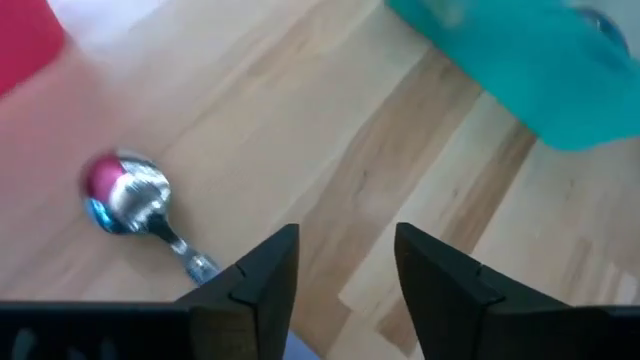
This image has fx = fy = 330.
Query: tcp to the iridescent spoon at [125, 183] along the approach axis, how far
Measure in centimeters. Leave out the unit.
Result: 4.1
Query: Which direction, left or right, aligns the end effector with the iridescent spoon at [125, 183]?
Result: left
